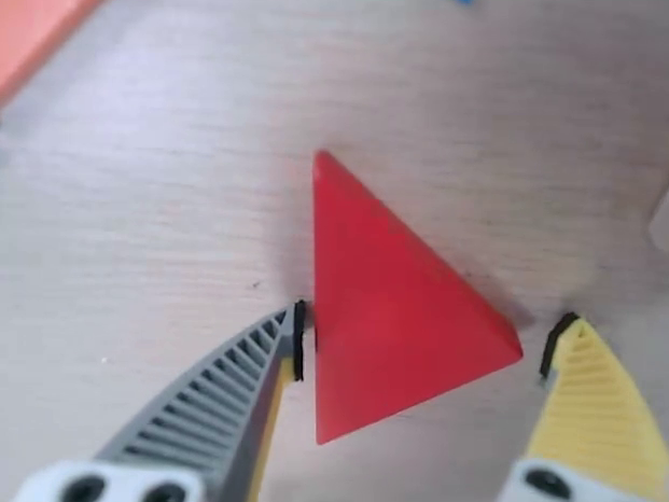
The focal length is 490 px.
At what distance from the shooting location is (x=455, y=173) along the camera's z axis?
0.092 metres

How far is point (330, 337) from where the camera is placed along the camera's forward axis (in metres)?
0.121

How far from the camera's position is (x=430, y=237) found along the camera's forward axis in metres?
0.103

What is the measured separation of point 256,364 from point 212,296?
0.074ft

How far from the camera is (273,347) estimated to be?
0.106 m

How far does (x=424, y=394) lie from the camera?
129mm

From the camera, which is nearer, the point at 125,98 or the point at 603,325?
the point at 125,98

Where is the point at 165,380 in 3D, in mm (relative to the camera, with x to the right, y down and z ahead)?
(-49, 38, 143)

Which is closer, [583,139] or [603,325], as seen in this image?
[583,139]

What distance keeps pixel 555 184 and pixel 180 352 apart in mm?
101

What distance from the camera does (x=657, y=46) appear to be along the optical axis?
0.074 meters

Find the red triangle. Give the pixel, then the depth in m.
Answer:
(380, 283), 0.110 m

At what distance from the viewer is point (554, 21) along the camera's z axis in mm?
73

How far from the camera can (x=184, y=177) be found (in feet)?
0.317

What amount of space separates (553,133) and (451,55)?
0.075ft

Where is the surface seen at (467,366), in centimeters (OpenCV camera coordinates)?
(3.2, 2.8, 12.1)

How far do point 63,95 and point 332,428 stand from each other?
0.366ft
